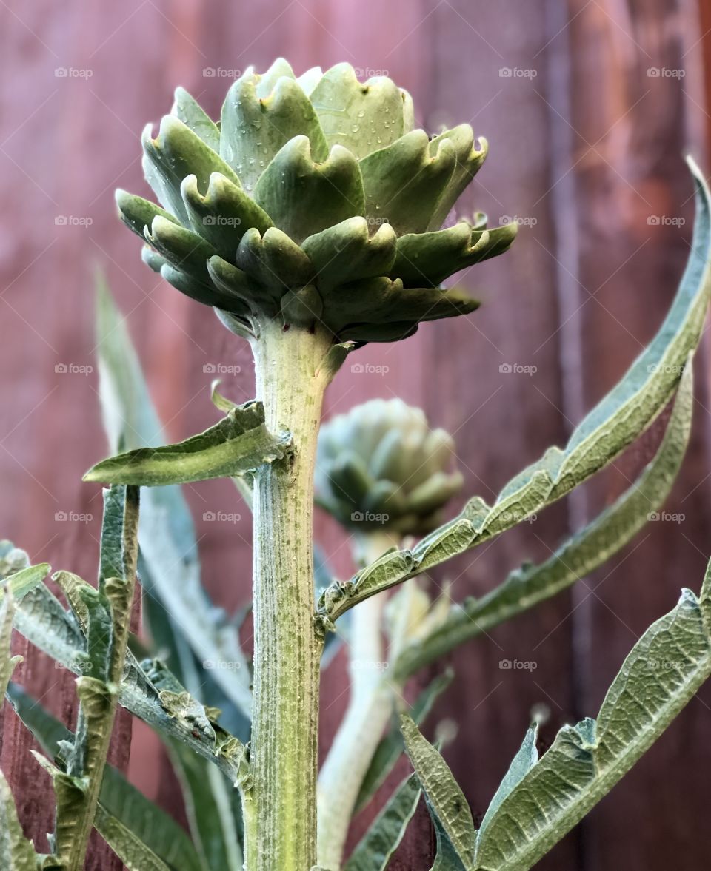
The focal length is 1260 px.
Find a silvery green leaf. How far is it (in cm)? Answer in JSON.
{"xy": [163, 510], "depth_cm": 44.4}
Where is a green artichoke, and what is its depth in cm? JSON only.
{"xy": [312, 206], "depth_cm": 31.8}
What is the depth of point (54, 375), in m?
0.580
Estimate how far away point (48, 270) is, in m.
0.593
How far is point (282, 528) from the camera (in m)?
0.324
